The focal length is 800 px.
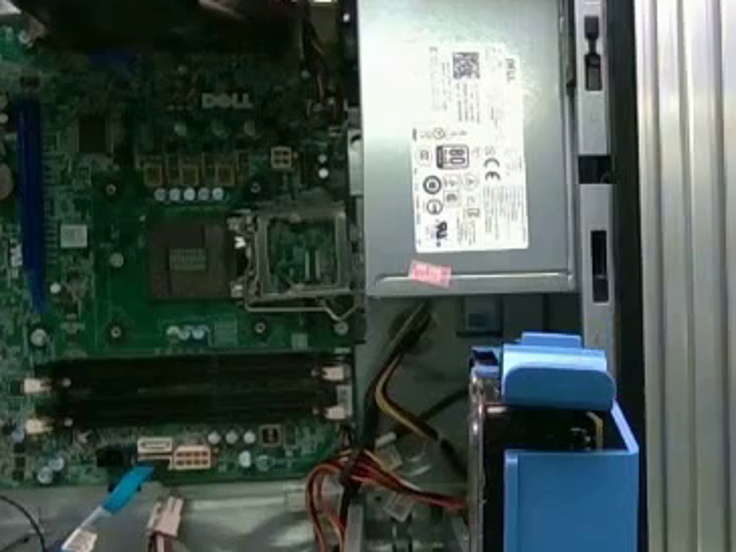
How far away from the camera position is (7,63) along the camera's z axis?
0.447 metres

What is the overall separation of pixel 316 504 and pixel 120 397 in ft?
0.382

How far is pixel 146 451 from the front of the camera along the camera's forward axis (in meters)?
0.430

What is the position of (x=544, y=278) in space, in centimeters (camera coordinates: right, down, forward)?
(6.7, 0.1, 29.8)

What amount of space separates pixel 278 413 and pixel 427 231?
0.578ft

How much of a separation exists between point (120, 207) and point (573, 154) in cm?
25.2

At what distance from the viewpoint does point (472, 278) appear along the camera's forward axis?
11.75 inches

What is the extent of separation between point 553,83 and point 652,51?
19.8 cm

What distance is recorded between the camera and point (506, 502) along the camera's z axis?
0.386 feet

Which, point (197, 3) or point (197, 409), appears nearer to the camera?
point (197, 3)

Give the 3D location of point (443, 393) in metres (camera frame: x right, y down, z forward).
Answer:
(0.043, 0.066, 0.445)

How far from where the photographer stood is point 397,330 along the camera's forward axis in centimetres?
45.0

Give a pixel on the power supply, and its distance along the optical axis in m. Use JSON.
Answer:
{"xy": [460, 134], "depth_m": 0.301}

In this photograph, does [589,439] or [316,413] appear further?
[316,413]

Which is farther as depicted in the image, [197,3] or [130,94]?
[130,94]

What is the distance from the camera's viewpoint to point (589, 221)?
0.950ft

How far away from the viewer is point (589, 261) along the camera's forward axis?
289 mm

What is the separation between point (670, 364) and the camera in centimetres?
45.4
